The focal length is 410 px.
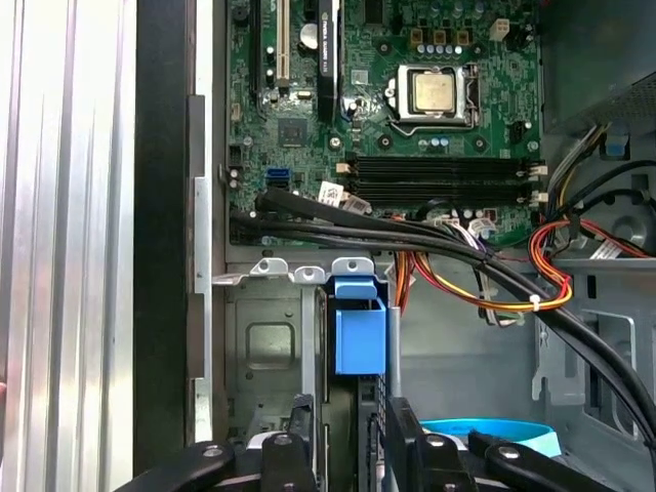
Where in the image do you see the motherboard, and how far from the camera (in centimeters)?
(306, 123), 30.7 centimeters

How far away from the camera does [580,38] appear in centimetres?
28.5

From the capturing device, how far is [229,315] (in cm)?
31.3

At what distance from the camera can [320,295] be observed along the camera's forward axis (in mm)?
171

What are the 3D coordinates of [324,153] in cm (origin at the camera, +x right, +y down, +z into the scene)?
(-0.3, -7.4, 30.7)

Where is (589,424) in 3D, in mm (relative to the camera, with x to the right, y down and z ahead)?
(175, 116, 268)

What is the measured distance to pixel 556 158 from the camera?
1.075ft

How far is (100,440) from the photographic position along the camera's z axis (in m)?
0.31

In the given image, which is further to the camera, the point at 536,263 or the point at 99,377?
the point at 99,377

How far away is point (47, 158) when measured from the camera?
0.31 m

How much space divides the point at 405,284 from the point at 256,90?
0.594 ft

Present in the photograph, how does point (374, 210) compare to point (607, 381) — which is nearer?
point (607, 381)

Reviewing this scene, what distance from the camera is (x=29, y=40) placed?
316 mm

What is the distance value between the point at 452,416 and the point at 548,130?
0.796 feet

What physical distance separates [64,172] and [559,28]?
15.80 inches

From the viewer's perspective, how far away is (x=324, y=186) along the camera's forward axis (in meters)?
0.24

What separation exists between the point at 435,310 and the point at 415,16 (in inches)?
9.15

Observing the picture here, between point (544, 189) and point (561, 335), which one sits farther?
point (544, 189)
